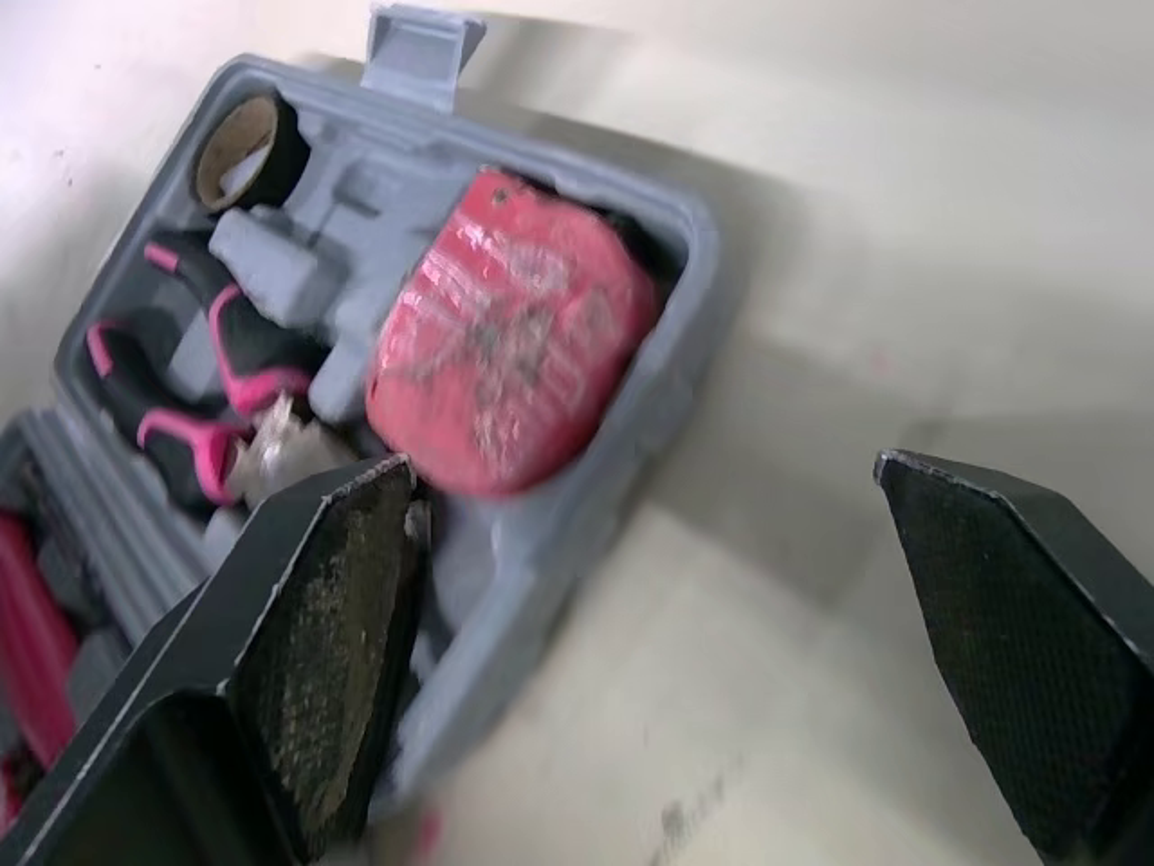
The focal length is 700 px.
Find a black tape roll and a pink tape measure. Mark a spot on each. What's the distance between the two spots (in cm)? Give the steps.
Black tape roll: at (238, 150), depth ≈ 20.6 cm
Pink tape measure: at (514, 334), depth ≈ 12.7 cm
Difference across the image ≈ 11.0 cm
Depth difference = 20.6 − 12.7 = 7.9 cm
Straight-line distance = √(difference across the image² + depth difference²) = √(11.0² + 7.9²) = 13.5 cm
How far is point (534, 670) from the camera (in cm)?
12.2
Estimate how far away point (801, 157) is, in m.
0.120
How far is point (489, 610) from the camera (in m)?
0.115
